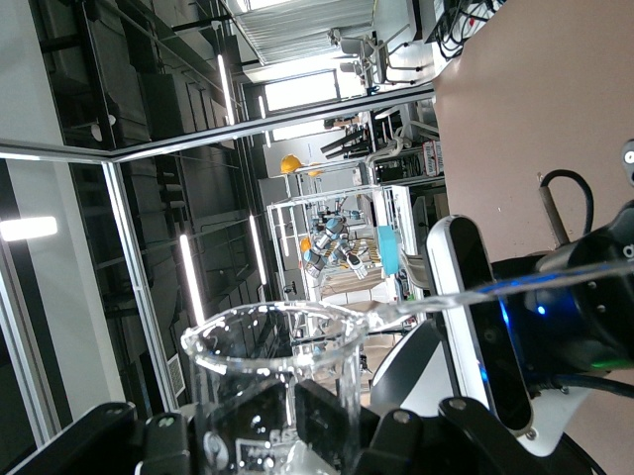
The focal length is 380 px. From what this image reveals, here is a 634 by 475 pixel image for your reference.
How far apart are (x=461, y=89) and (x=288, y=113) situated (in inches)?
21.65

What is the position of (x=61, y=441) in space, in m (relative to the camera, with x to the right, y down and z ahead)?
(-0.060, 0.047, 0.088)

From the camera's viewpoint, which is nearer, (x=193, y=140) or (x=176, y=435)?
(x=176, y=435)

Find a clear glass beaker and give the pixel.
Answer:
(282,382)

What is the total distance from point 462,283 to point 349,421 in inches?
4.27

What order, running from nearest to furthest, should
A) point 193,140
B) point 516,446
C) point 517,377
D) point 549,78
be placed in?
point 516,446 → point 517,377 → point 549,78 → point 193,140

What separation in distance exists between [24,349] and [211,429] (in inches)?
43.24

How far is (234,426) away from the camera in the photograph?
98mm

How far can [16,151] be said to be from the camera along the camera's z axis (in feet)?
3.289

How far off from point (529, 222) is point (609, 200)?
0.238 meters

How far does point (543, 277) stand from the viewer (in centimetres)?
17.6

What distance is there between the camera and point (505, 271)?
217 millimetres

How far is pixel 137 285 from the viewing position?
1.390 meters

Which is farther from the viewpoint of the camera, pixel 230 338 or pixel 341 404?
pixel 230 338

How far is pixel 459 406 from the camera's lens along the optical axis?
101 mm

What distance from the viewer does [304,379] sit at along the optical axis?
9.9 centimetres

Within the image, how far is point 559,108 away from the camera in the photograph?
1.898ft

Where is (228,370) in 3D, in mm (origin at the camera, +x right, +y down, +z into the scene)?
(-23, 33, 96)
